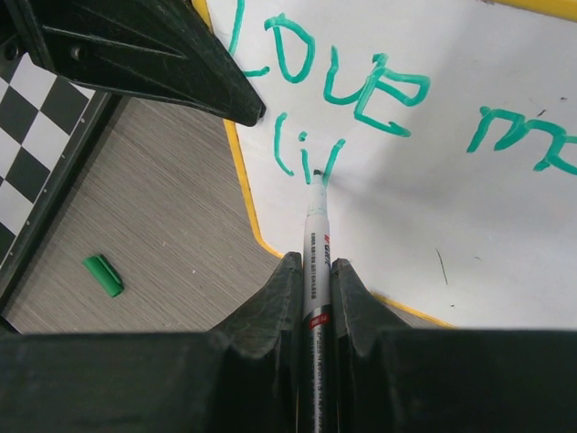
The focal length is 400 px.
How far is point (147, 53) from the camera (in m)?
0.147
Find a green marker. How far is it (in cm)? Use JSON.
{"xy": [96, 263], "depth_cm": 33.9}
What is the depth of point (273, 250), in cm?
28.1
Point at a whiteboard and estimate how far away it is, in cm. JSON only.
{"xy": [523, 182], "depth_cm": 14.1}
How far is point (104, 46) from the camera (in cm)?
14.8
